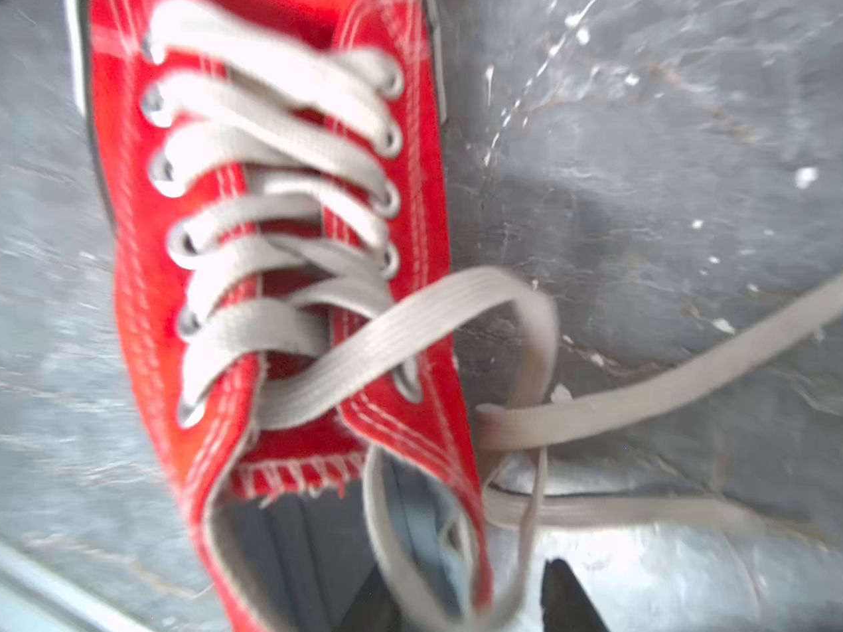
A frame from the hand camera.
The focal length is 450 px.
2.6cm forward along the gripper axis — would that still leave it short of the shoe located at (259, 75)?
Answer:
Yes.
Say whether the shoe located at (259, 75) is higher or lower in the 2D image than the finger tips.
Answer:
Higher.
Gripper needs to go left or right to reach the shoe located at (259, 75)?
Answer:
Left.
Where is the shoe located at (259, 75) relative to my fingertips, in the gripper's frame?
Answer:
Left by 5.2cm / up by 8.9cm / forward by 5.4cm.
